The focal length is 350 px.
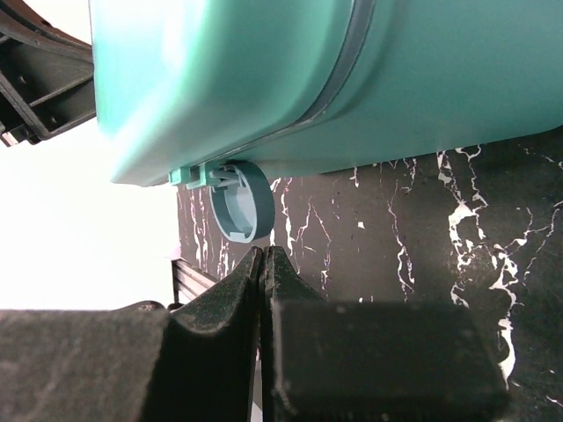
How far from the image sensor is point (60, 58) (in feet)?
0.748

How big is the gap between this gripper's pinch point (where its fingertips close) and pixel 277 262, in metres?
0.032

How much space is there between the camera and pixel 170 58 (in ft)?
0.212

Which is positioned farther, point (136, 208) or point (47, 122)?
point (136, 208)

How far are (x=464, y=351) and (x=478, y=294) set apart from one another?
0.541 ft

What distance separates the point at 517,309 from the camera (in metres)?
0.157

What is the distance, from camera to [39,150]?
23.08 inches

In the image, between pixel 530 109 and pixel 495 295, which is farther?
pixel 495 295

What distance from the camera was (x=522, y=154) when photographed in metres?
0.151

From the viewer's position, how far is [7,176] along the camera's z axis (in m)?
0.569

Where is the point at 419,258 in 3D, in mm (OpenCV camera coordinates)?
(80, 26, 202)

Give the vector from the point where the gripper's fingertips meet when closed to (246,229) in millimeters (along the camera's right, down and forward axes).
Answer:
(-8, -10, 10)

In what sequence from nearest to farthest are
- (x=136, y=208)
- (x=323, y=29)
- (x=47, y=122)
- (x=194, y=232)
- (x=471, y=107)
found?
(x=323, y=29) < (x=471, y=107) < (x=47, y=122) < (x=194, y=232) < (x=136, y=208)

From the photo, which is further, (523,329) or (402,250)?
(402,250)

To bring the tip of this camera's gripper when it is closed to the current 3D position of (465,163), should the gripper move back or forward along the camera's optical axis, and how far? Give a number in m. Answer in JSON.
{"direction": "forward", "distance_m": 0.024}

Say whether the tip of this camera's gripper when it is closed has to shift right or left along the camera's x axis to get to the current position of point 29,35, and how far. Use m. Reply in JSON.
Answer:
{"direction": "left", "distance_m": 0.152}

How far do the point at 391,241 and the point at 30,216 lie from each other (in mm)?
622

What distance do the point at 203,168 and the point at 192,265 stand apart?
51.5cm

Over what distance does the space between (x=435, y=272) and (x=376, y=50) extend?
0.517 feet

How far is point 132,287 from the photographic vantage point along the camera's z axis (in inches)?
26.77

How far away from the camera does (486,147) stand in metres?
0.164

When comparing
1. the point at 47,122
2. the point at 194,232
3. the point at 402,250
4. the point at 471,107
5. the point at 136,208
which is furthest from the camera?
the point at 136,208

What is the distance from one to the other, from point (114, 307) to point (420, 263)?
0.634 metres

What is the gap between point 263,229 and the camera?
0.144 m

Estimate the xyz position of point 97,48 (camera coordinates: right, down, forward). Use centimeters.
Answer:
(-10.0, -9.0, 18.6)

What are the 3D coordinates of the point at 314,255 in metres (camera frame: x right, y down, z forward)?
(0.027, 0.035, 0.293)

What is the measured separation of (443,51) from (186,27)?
5.5 centimetres
